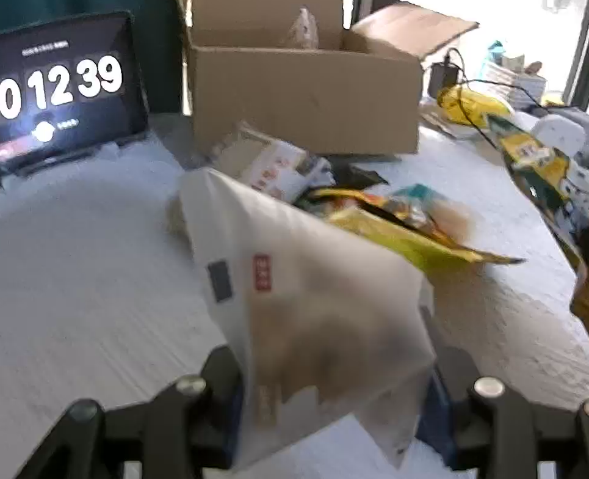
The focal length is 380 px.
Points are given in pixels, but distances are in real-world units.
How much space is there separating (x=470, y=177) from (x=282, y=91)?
262mm

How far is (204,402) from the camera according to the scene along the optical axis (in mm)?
79

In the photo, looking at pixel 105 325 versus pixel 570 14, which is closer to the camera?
pixel 105 325

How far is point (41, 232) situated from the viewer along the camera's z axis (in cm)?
28.9

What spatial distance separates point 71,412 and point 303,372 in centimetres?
5.7

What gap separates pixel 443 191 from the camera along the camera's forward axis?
1.328 feet

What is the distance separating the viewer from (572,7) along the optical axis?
3.899ft

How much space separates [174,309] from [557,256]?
1.182 feet

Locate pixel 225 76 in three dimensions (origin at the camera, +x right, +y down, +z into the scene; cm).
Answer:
(-7.0, -15.7, 33.7)

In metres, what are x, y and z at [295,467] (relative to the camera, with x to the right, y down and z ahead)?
(-0.002, 0.117, 0.168)

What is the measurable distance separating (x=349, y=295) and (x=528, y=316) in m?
0.250

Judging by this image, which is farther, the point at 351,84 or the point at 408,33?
the point at 408,33

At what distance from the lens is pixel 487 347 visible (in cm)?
23.4

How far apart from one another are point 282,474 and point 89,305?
17.3cm

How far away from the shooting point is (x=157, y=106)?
0.509 m

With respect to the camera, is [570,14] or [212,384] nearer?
[212,384]

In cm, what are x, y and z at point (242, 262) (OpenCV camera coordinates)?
(-1.2, 0.5, 8.3)

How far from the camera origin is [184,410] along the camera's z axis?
0.241 ft

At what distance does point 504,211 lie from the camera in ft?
1.246

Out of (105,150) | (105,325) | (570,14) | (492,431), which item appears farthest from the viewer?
(570,14)

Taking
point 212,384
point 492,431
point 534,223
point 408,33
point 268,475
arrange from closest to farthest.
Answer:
1. point 492,431
2. point 212,384
3. point 268,475
4. point 534,223
5. point 408,33

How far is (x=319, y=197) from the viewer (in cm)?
27.6

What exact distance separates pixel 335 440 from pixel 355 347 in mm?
129
